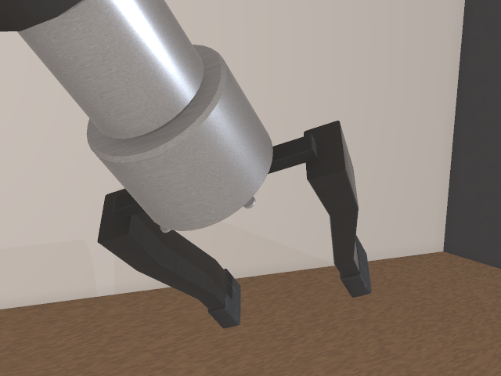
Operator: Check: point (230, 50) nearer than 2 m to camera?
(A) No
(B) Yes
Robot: A
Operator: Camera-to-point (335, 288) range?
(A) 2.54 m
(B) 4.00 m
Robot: B
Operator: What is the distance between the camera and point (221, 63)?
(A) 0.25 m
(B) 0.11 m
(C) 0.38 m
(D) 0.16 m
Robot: A
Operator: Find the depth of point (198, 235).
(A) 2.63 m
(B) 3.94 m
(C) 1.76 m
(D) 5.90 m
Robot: B
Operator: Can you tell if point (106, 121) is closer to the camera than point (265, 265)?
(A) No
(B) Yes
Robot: B
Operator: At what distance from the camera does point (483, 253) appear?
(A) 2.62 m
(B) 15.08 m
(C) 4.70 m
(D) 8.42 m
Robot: C
